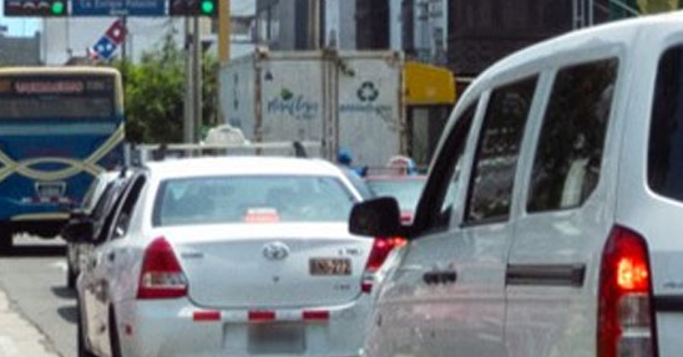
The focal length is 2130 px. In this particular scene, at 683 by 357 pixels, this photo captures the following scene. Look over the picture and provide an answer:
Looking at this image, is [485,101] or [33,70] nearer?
[485,101]

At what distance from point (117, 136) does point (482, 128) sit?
2973cm

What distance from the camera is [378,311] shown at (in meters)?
9.20

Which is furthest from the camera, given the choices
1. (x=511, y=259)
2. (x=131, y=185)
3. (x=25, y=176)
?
(x=25, y=176)

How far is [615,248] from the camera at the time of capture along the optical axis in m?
6.29

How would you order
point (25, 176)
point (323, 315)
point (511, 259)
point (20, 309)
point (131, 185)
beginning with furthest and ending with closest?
point (25, 176)
point (20, 309)
point (131, 185)
point (323, 315)
point (511, 259)

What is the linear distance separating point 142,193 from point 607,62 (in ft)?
26.7

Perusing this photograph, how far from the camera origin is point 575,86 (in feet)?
23.3

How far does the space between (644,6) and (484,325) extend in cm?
3219

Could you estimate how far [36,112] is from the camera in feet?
124

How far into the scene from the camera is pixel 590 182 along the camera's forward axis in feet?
21.8

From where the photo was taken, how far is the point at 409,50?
65454 mm

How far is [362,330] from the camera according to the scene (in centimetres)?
1359

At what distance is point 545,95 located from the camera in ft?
24.2

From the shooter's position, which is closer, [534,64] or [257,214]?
[534,64]

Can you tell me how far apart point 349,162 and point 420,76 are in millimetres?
5094

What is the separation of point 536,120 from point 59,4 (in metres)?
39.0

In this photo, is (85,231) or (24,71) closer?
(85,231)

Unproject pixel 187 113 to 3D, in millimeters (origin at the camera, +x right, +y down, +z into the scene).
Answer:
(-3725, -1570, 51397)

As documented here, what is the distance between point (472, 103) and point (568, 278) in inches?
79.7

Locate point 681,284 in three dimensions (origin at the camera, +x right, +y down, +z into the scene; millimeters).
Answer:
(979, 306, 6207)

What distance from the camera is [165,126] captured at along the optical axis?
7825 cm

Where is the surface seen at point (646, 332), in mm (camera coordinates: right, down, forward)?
(883, 449, 6237)
